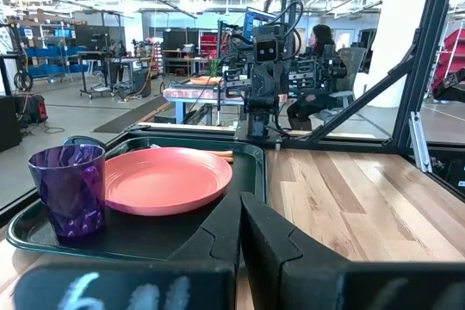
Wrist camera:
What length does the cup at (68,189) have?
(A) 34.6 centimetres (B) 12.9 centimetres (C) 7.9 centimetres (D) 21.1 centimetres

(B) 12.9 centimetres

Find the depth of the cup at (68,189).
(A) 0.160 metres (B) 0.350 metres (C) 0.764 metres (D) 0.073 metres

(B) 0.350 metres

